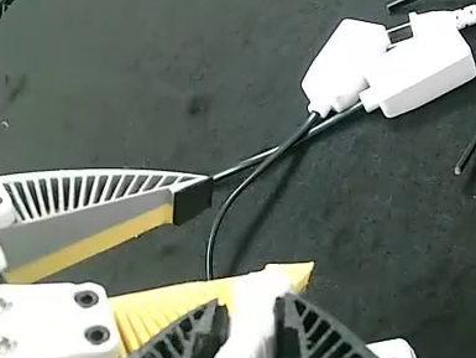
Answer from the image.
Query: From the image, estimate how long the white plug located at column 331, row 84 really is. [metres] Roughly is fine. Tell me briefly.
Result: close to 0.06 m
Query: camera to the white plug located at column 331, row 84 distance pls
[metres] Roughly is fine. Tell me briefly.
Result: Estimated at 0.30 m.
